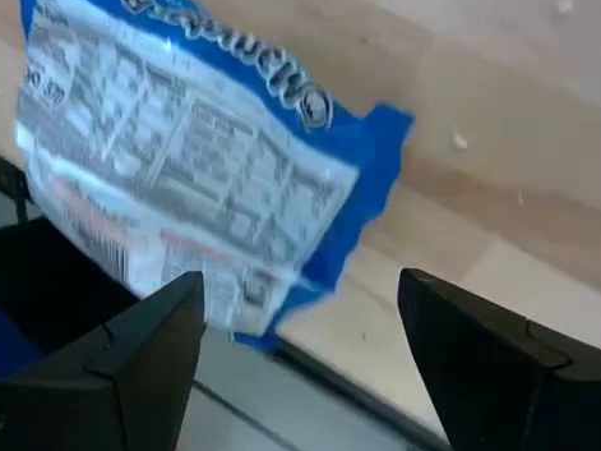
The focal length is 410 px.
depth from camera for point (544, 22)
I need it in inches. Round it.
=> about 4 inches
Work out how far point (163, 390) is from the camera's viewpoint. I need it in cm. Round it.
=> about 8 centimeters
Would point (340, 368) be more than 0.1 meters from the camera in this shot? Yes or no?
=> yes
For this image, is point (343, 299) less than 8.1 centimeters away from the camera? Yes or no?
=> no
